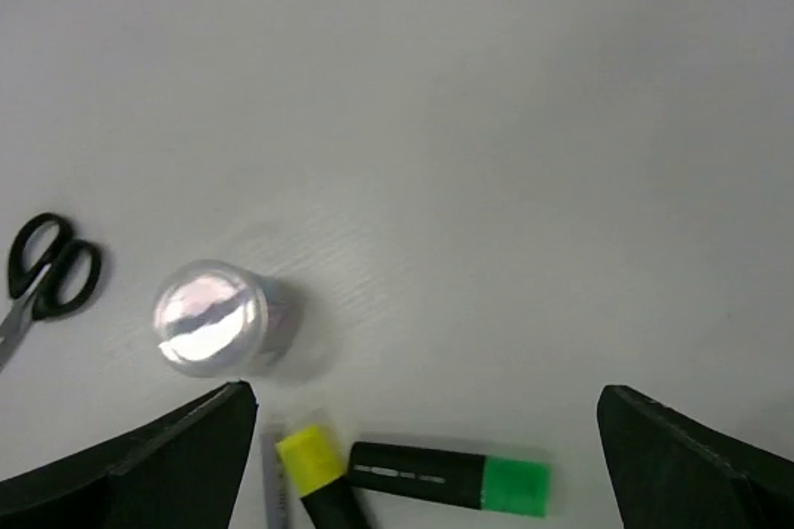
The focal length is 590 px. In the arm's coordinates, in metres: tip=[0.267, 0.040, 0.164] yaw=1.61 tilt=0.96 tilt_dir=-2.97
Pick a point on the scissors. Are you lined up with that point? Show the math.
Scissors: at (34, 288)
Going straight down, the gripper lands at: (486, 382)
Error right in the picture: about -0.281 m
Error up in the picture: about 0.059 m
Picture right, in the arm's axes = (cos(yaw), sin(yaw)) = (cos(1.61), sin(1.61)) = (-0.039, 0.999)
Picture up, in the arm's axes = (-sin(yaw), cos(yaw)) = (-0.999, -0.039)
Move = error right * picture right + error up * picture up = -0.281 * (-0.039, 0.999) + 0.059 * (-0.999, -0.039) = (-0.048, -0.283) m
New position = tip + move = (0.267, 0.040) + (-0.048, -0.283) = (0.219, -0.243) m
Length of the move = sqrt((-0.048)^2 + (-0.283)^2) = 0.287 m
Lined up (within 0.02 m)? 0.287 >= 0.02, so no
